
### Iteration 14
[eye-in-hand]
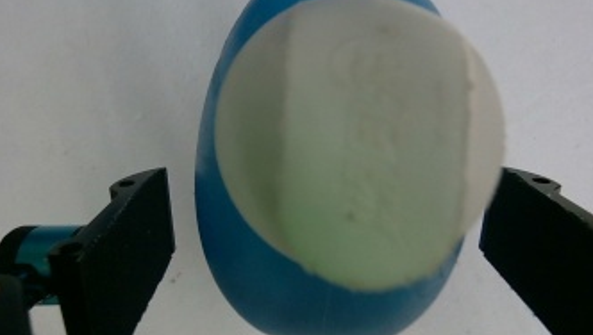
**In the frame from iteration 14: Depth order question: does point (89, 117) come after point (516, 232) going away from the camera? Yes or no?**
yes

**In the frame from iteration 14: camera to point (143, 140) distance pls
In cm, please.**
23.4 cm


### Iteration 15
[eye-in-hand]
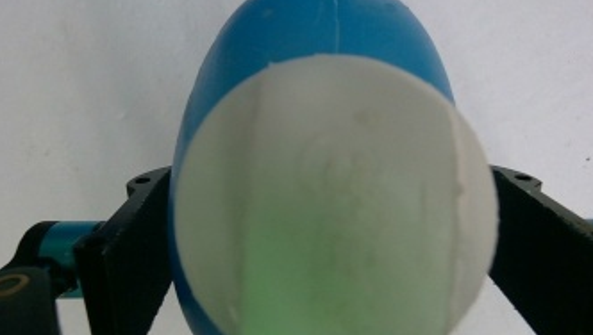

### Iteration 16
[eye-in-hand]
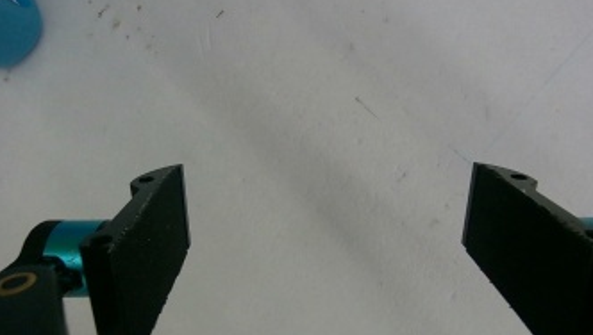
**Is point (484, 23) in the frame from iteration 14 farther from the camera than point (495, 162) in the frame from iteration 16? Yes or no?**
yes

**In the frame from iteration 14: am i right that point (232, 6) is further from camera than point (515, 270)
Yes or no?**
yes

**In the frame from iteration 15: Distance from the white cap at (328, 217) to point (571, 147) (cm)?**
24.5 cm

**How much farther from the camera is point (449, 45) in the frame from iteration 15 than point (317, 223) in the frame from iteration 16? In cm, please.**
3.8 cm

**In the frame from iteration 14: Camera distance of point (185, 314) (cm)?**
22.3 cm

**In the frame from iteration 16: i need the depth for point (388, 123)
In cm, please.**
19.8 cm

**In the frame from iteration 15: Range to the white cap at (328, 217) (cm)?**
5.1 cm

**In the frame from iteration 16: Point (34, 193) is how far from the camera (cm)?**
20.7 cm

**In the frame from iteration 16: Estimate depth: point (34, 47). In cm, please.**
20.7 cm

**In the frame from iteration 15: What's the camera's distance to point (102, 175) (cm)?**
22.5 cm

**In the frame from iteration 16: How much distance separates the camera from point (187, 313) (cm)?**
20.2 cm

